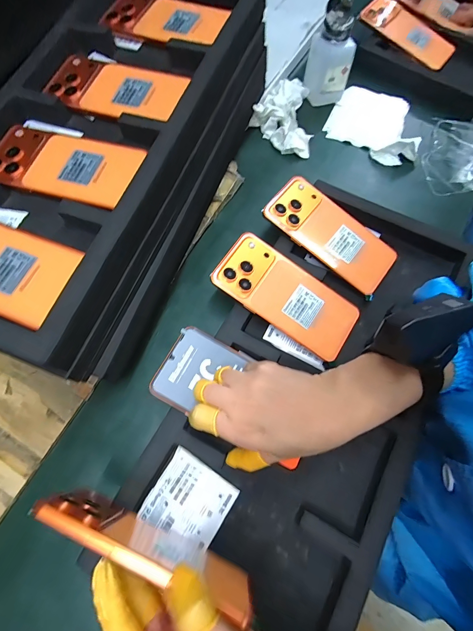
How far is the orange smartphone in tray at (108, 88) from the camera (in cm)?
34.3
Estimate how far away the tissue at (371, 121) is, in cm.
48.3
